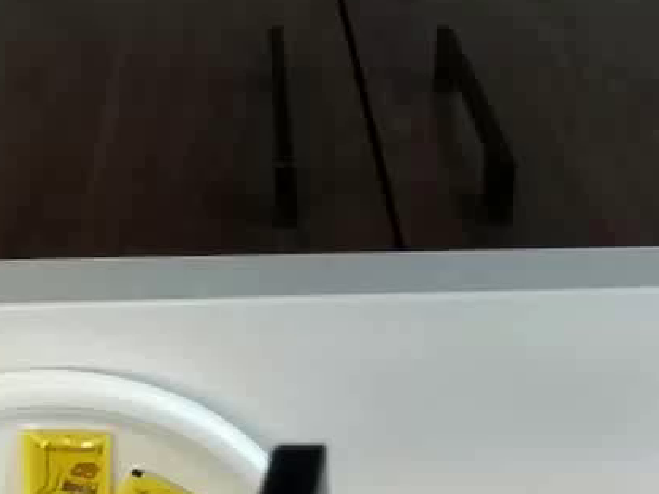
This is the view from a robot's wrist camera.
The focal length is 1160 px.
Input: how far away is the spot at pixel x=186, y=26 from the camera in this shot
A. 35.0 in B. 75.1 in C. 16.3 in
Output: A
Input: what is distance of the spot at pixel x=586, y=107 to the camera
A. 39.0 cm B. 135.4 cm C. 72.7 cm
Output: C
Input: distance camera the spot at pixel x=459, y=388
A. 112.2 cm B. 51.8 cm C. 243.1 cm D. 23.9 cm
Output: B
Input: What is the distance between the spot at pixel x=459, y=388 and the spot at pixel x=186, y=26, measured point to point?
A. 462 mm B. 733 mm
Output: A
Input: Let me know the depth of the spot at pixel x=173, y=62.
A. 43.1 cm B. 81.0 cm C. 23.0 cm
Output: B
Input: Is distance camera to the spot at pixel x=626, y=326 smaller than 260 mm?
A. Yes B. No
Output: B
